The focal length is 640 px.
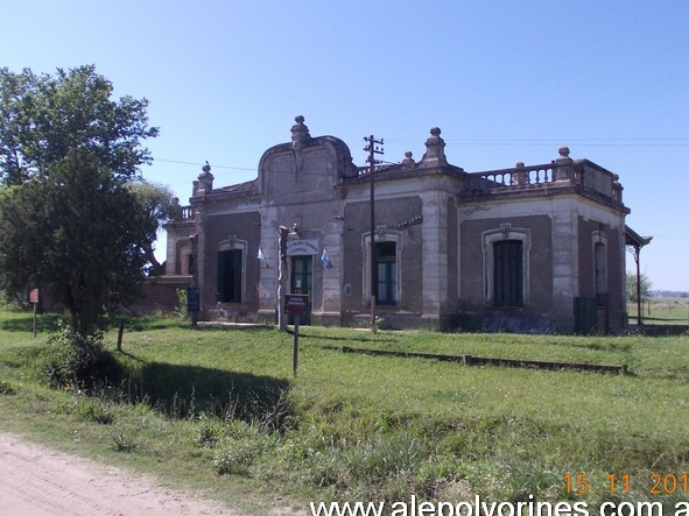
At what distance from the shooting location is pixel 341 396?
9619 mm

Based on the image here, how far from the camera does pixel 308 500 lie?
6359 mm

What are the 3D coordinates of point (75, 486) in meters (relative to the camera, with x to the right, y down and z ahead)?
(-2.74, 2.33, 6.58)

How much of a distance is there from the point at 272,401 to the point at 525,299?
477 inches

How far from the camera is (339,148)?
23561mm

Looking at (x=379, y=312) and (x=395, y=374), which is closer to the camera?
(x=395, y=374)

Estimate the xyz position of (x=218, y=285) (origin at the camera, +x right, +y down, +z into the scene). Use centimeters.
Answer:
(-526, 117, 2694)

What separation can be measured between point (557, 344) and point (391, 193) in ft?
29.0

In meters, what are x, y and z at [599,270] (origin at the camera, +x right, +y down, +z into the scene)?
(8.87, 0.44, 22.38)

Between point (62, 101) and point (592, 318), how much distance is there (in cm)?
2492

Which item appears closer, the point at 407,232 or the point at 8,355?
the point at 8,355

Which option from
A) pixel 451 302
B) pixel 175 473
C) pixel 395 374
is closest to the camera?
pixel 175 473

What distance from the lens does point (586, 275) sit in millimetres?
20737

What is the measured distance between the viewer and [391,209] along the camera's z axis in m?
22.3

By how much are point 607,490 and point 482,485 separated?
1.12m

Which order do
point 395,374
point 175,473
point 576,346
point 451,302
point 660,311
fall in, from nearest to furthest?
point 175,473
point 395,374
point 576,346
point 451,302
point 660,311

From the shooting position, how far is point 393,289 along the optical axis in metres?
22.5

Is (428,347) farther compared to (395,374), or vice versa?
(428,347)

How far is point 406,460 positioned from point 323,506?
1.32 meters

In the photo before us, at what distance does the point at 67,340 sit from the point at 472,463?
10.4 meters

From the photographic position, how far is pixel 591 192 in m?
20.6

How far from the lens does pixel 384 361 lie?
1404cm

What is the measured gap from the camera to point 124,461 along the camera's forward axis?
7574 mm
